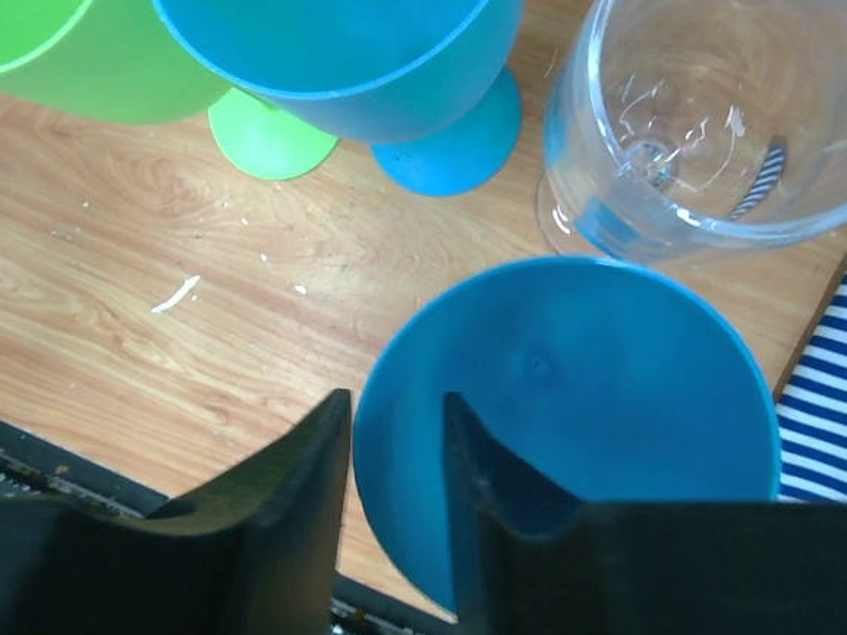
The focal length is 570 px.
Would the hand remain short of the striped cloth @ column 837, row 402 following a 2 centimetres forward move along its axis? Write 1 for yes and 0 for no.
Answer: 1
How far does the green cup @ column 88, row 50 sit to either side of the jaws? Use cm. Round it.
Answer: The lateral shift required before the jaws line up with the green cup @ column 88, row 50 is 7 centimetres to the left.
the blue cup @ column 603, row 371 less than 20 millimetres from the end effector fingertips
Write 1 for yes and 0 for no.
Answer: 0
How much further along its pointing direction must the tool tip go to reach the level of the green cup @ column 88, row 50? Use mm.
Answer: The green cup @ column 88, row 50 lies ahead of the gripper tips, along the gripper axis, by 56 millimetres.
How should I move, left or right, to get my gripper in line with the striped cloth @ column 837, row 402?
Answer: With the gripper as reference, the striped cloth @ column 837, row 402 sits to the right.
